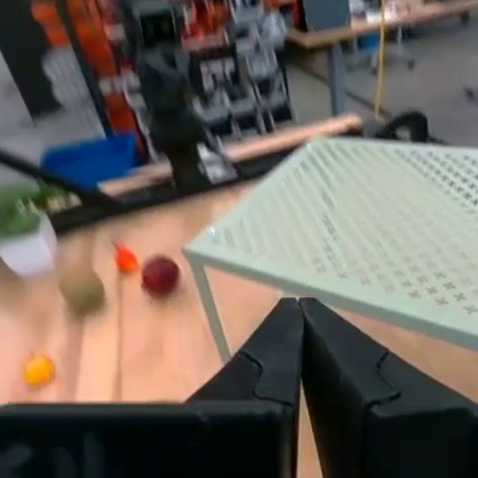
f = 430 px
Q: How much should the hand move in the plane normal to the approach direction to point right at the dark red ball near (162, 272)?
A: 12.5 cm left; 16.7 cm down
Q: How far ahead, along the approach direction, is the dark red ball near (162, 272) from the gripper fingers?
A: Approximately 38.9 cm
